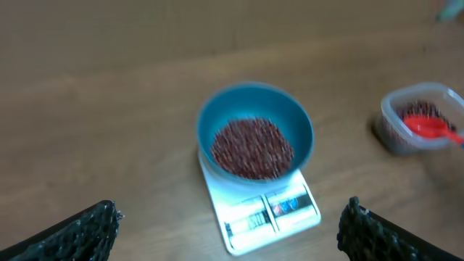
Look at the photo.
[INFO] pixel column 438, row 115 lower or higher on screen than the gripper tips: higher
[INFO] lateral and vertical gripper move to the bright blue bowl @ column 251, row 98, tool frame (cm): 3.1 right / 5.5 down
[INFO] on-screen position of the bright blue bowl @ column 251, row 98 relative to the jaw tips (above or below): above
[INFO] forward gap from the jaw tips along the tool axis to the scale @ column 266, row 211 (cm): 19.6
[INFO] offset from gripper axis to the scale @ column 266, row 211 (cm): 5.0 right / 19.3 down
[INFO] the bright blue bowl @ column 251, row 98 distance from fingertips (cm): 31.9
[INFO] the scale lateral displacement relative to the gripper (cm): 5.0 right
